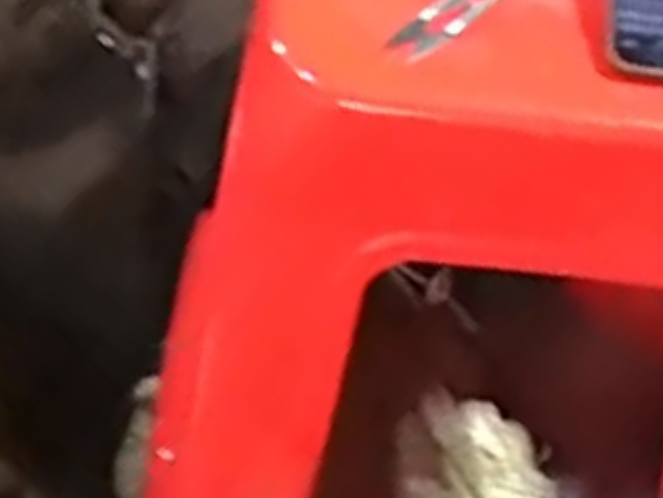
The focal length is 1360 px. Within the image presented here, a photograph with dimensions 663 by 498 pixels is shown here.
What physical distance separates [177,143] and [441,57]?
0.412 metres

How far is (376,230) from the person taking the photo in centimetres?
68.2

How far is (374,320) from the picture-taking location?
115.6cm

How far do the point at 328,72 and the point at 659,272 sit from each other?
7.75 inches

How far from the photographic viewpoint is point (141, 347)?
1.079 meters

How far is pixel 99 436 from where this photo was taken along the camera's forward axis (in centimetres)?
108.1

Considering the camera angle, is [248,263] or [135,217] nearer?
[248,263]

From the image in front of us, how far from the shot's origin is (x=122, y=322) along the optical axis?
107.4cm

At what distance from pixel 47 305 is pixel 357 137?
0.492 metres

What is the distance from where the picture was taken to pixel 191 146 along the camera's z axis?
40.82 inches

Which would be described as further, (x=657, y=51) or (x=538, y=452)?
(x=538, y=452)

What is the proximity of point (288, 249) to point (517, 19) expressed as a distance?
16.7cm

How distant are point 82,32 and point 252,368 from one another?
1.100 ft

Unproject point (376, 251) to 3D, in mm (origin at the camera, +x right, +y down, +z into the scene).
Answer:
(23, 1, 689)

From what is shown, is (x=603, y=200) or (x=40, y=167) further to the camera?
(x=40, y=167)

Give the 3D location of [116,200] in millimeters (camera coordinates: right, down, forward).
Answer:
(-166, -37, 1054)

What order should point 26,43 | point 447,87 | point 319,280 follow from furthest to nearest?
point 26,43 > point 319,280 > point 447,87

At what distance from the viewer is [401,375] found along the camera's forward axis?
1177 mm

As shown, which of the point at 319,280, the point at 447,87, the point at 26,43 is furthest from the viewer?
the point at 26,43

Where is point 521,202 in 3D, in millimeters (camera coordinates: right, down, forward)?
(91, -22, 656)

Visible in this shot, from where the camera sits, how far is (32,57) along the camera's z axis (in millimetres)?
1009

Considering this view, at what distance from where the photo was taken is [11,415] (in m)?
1.097

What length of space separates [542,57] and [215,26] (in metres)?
0.438
